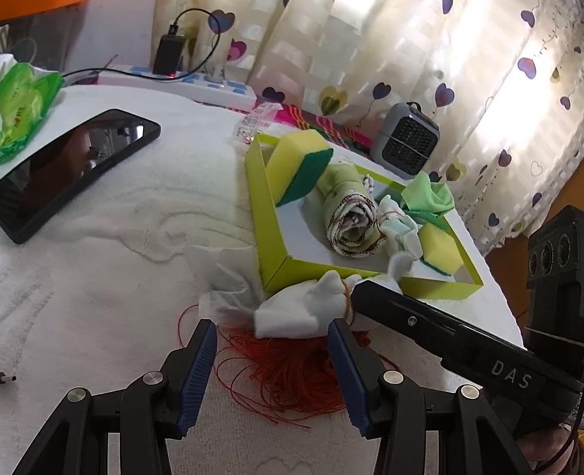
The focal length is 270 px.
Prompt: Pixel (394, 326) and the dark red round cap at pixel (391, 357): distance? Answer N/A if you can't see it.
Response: N/A

Prompt: camera to the black phone distance pls
Answer N/A if you can't see it.
Response: 14.3cm or so.

Prompt: Give the pixel coordinates of the tray. Answer N/A if you can't see it.
Response: (267, 238)

Prompt: tassel visible? Yes or no?
Response: Yes.

Prompt: Give the depth of pixel (333, 163) relative to the camera.
Response: Depth: 24.6cm.

Prompt: Is pixel (253, 463) further back in the scene than pixel (159, 92)? Yes or no?
Response: No.

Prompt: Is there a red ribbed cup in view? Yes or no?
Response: No.

